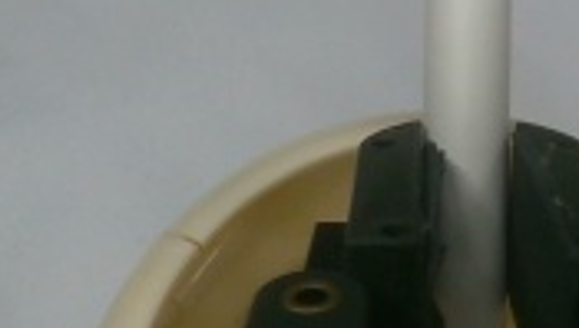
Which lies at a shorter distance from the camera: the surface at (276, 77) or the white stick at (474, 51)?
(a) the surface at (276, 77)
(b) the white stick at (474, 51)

b

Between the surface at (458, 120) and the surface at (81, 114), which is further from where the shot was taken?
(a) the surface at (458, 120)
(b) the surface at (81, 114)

b

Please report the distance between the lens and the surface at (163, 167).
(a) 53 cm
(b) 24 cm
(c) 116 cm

b

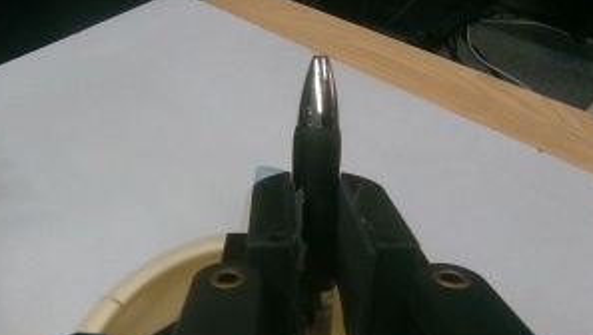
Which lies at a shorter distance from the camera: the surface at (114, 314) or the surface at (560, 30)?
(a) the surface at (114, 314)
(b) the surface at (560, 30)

a

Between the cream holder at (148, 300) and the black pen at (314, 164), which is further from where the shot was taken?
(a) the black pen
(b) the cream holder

b

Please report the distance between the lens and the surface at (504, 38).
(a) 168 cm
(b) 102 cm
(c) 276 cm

a

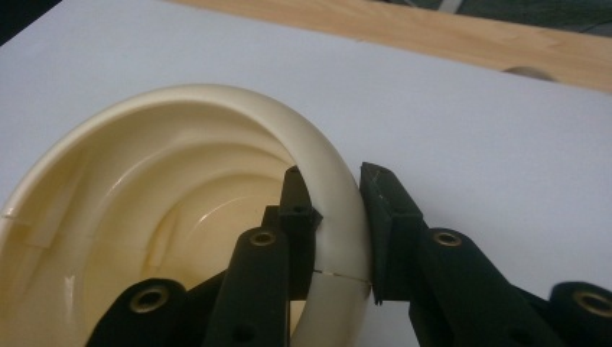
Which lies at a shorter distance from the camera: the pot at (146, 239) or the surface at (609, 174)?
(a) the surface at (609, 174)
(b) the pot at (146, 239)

b

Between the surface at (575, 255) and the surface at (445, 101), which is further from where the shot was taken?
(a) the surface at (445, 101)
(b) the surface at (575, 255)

a

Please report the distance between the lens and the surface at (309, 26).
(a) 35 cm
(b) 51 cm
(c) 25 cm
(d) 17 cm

a

